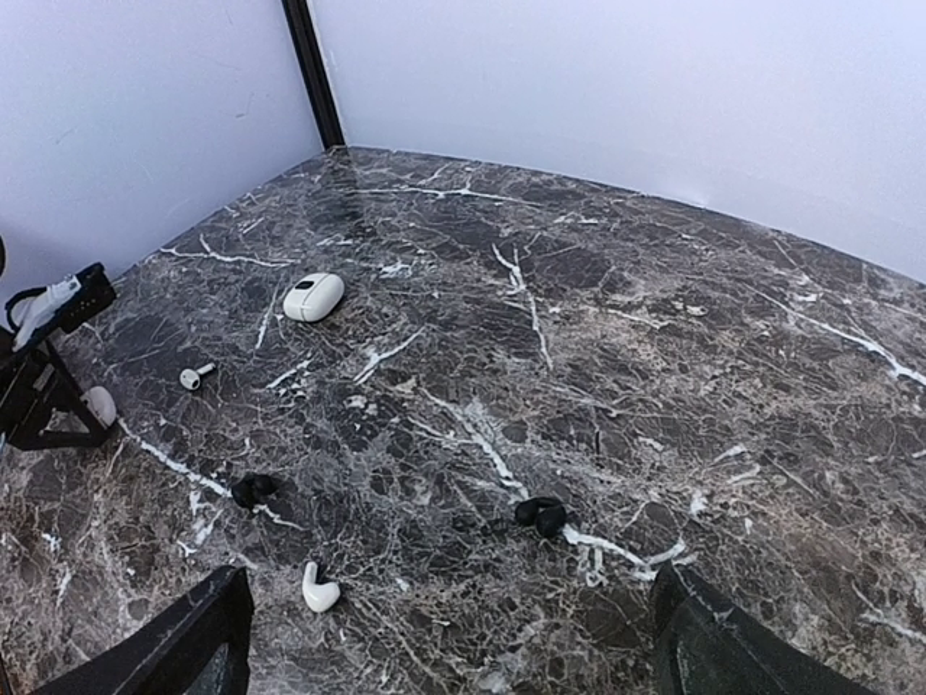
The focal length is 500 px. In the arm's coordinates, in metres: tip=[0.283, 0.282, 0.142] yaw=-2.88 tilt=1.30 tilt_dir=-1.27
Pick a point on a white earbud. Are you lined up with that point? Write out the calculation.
White earbud: pixel (320, 597)
Spot straight below the gripper: below the picture
Error right in the picture ≈ -0.083 m
Error up in the picture ≈ 0.048 m
Picture right, in the arm's axes = (cos(yaw), sin(yaw)) = (cos(-2.88), sin(-2.88)) = (-0.966, -0.259)
Picture up, in the arm's axes = (-sin(yaw), cos(yaw)) = (0.259, -0.966)
Move = error right · picture right + error up · picture up = -0.083 · (-0.966, -0.259) + 0.048 · (0.259, -0.966) = (0.093, -0.025) m
Goal = tip + move = (0.283, 0.282) + (0.093, -0.025) = (0.376, 0.257) m
Distance to move = √(0.093² + (-0.025)²) = 0.096 m
Lined up (within 0.02 m)? 0.096 ≥ 0.02, so no
